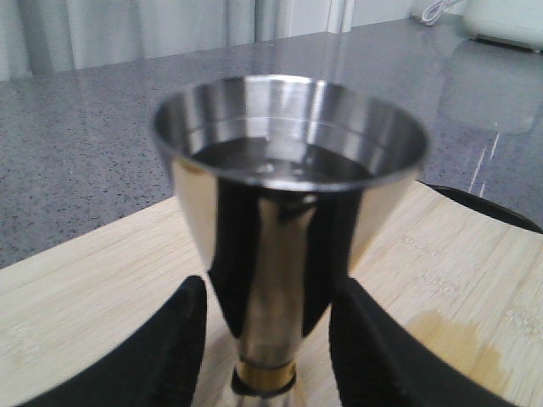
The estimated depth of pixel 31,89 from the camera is 43.3 centimeters.
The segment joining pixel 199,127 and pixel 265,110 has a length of 1.5 centimeters.
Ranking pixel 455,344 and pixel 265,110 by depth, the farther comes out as pixel 455,344.
